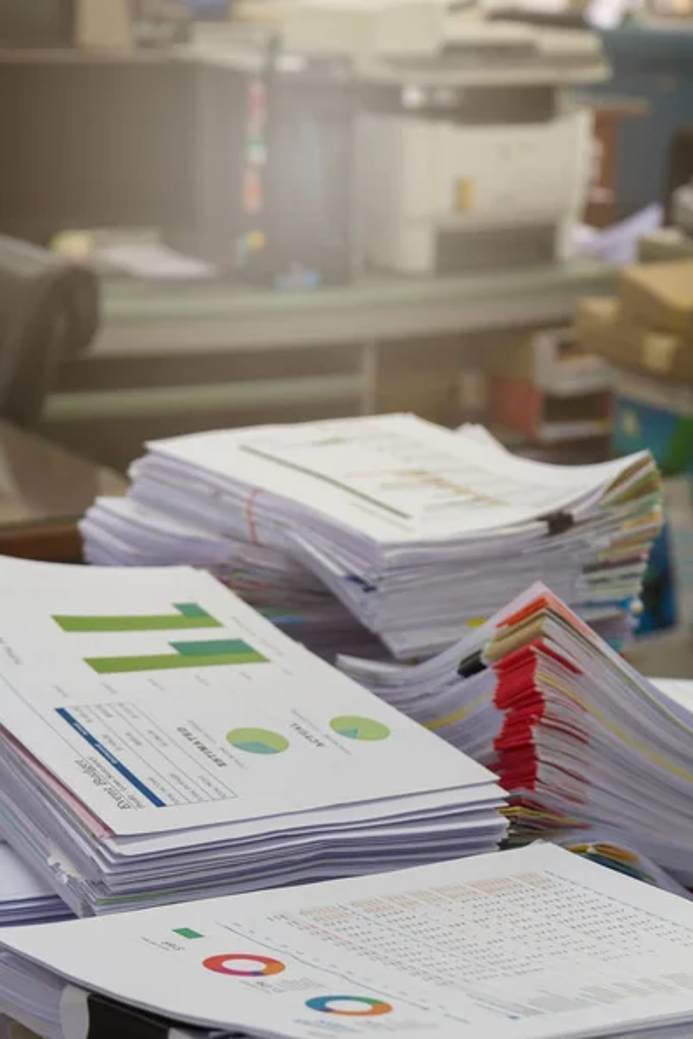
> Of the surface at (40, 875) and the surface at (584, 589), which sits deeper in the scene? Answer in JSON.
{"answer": "surface at (584, 589)"}
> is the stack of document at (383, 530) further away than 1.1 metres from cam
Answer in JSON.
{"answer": true}
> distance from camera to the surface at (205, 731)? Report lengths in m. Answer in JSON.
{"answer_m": 1.37}
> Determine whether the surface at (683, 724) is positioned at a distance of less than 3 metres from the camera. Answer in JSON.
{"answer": true}
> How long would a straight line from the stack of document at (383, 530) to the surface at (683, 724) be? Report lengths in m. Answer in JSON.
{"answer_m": 0.24}
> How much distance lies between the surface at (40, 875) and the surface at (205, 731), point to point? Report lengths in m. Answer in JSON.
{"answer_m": 0.12}
